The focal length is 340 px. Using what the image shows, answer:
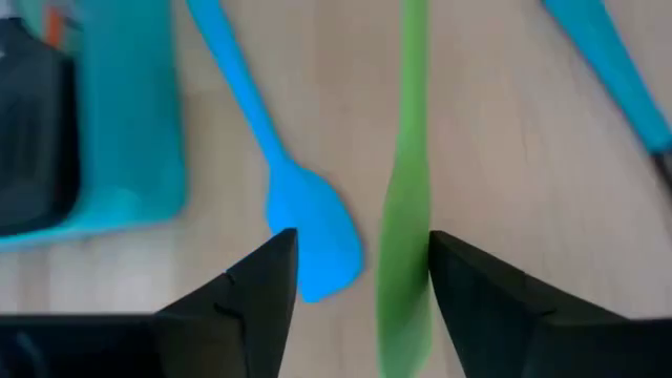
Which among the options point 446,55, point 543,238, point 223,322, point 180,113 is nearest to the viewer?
point 223,322

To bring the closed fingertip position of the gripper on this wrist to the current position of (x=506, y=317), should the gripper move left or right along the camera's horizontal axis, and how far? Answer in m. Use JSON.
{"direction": "right", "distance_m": 0.023}

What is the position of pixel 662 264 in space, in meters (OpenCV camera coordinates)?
(0.132, 0.031, 0.136)

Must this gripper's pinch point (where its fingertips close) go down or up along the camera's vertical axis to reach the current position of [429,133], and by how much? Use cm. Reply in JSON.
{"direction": "up", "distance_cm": 4.5}

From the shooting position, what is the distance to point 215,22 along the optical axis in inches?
7.73

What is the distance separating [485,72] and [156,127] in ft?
0.56

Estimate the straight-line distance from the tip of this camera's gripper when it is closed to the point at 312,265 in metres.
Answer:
0.07

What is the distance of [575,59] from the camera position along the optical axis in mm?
153

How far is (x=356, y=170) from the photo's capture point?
173 mm

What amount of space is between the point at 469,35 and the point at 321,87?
78 mm

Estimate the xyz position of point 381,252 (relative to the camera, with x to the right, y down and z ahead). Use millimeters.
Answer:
(23, 31, 163)

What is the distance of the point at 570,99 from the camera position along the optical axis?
151mm

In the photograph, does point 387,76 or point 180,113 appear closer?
point 387,76

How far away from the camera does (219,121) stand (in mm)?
198

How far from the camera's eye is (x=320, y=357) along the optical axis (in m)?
0.17

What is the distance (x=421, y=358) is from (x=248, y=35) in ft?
0.64

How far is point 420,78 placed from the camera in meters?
0.17

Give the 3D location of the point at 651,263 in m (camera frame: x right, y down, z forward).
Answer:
(0.128, 0.030, 0.136)

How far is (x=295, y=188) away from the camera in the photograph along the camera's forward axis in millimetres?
174

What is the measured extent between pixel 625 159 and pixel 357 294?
0.13 m

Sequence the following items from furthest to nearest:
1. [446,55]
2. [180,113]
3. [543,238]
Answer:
[180,113]
[446,55]
[543,238]

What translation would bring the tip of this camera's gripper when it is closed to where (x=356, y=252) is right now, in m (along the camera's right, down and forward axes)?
(0.000, 0.012, 0.053)

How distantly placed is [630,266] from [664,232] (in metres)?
0.02

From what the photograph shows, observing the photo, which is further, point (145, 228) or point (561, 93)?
point (145, 228)

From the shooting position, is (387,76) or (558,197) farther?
(387,76)

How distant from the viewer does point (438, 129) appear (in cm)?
16.5

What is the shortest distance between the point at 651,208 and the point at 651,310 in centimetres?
4.1
